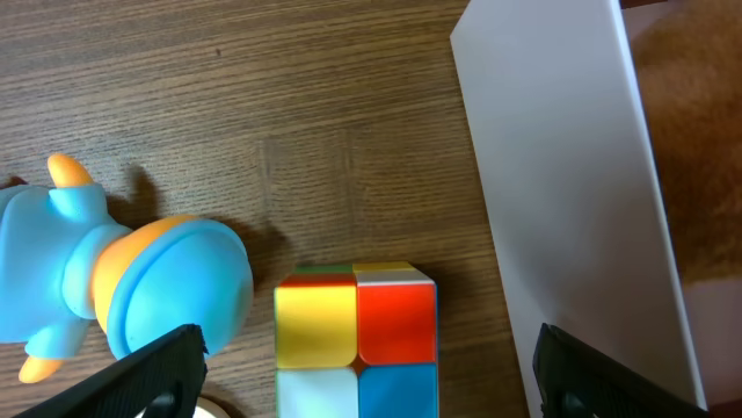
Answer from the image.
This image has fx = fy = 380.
Question: How far ahead along the tool axis is the colour cube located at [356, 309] from the TCP? No need to be exact. Tell me briefly.
Answer: 2 cm or so.

